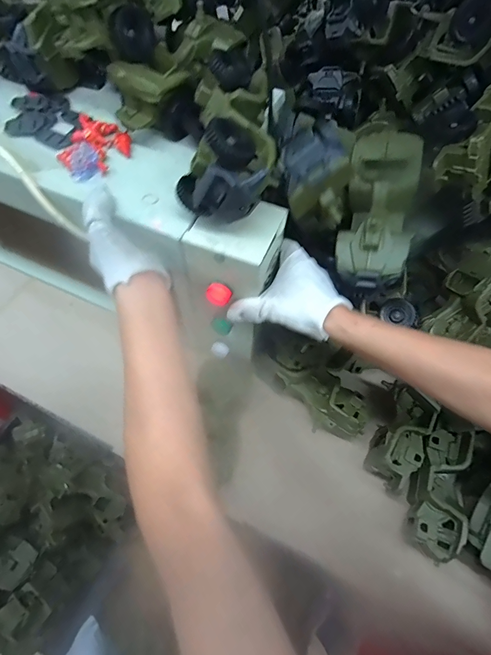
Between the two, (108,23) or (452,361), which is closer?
(452,361)

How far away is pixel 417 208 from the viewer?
511 mm

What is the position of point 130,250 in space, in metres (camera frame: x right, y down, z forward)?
(-0.117, -0.079, 0.365)

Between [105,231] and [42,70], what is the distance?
0.814ft

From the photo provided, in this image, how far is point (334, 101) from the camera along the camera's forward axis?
0.52 m

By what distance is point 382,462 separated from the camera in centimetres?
50.9

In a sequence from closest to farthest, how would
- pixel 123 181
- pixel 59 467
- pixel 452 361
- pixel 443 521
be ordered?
pixel 452 361
pixel 123 181
pixel 443 521
pixel 59 467

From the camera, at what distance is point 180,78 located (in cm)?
37.7

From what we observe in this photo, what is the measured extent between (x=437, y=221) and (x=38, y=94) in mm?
562

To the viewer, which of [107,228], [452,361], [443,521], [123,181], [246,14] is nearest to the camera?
[452,361]

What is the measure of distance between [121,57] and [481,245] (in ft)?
1.72

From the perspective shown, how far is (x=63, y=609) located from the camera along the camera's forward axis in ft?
2.34

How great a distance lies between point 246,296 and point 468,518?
39.3cm

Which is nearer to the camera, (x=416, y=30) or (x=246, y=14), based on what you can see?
(x=416, y=30)

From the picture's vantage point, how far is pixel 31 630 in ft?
2.11

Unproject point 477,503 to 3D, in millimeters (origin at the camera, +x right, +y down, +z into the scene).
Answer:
(290, 220, 447)

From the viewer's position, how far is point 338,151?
0.36 meters

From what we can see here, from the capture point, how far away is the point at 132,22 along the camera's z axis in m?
0.37

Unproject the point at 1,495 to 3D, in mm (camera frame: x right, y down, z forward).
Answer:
(-495, 340, 724)

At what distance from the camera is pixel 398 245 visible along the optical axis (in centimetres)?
39.5

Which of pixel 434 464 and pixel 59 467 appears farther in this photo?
pixel 59 467

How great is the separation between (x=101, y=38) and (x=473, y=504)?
68.1 centimetres

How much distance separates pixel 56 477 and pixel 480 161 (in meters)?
0.87
